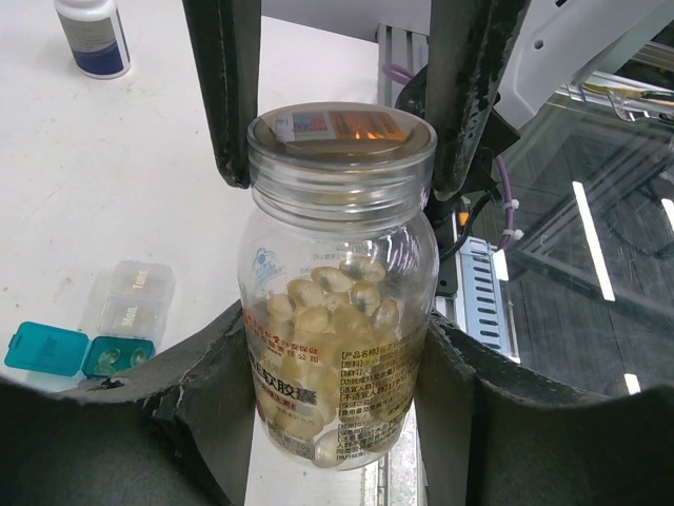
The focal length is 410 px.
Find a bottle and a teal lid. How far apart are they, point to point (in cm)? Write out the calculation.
Bottle: at (92, 23), depth ~ 36.9 cm
Teal lid: at (43, 348), depth ~ 25.3 cm
Difference across the image ~ 27.0 cm
Depth difference = 36.9 - 25.3 = 11.6 cm
Total distance = sqrt(difference across the image**2 + depth difference**2) = sqrt(27.0**2 + 11.6**2) = 29.4 cm
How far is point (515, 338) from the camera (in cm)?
37.0
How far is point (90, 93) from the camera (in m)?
0.40
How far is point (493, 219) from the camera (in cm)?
43.7
